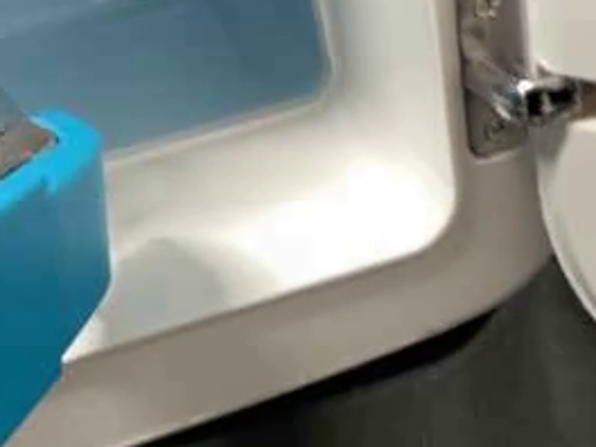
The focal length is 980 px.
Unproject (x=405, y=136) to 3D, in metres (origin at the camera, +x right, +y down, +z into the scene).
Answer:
(0.023, -0.019, 0.214)

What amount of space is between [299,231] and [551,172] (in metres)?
0.06

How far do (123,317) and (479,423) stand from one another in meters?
0.07

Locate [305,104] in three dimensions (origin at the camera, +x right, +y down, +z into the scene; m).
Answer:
(0.002, -0.031, 0.261)

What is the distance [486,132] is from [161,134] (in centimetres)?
10.6

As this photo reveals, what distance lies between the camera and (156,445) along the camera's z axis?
8.08 inches

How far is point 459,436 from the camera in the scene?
189mm

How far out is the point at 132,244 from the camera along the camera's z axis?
0.22 metres

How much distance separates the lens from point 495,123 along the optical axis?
0.19m

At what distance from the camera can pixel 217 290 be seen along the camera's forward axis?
19.9 cm

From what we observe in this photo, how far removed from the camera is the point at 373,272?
198mm

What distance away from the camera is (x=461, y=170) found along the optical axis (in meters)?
0.19

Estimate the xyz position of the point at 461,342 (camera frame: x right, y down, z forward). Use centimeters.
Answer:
(3.5, 2.6, 21.1)

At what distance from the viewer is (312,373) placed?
205 millimetres

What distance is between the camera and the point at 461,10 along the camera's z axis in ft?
0.59

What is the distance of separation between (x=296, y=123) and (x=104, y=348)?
92 millimetres
